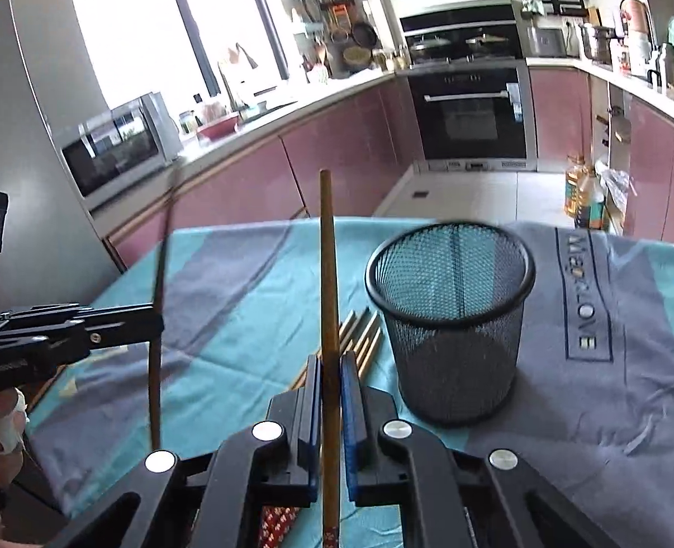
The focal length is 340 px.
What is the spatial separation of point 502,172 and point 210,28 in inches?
83.90

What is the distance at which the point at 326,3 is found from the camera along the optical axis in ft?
6.97

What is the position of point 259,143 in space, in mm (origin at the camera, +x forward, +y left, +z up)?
(1081, 259, 441)

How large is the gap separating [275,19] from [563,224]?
2.26 metres

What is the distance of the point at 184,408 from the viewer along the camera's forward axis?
260 millimetres

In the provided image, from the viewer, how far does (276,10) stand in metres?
1.87

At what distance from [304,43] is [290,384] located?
98.16 inches

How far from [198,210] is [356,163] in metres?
1.03

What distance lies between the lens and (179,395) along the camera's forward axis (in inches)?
10.79

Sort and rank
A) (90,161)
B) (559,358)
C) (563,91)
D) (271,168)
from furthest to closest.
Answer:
(563,91)
(271,168)
(90,161)
(559,358)

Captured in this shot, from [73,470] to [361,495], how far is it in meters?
0.33

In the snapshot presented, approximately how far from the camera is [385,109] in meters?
2.02

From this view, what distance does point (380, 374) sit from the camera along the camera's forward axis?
242 millimetres

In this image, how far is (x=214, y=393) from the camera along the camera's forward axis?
0.881 feet

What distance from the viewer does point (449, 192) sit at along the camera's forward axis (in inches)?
82.60

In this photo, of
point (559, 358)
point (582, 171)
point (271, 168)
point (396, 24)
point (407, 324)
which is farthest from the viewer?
point (396, 24)

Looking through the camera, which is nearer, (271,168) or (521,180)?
(271,168)

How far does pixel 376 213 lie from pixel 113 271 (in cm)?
153.6

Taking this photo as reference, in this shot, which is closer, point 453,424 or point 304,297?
point 453,424

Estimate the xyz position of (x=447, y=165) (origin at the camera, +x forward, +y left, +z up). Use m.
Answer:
(2.338, -0.809, 0.791)

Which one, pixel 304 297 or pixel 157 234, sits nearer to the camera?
pixel 304 297

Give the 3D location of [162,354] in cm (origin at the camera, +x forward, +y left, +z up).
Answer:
(32.7, 18.6, -8.5)

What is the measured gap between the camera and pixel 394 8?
2152 millimetres
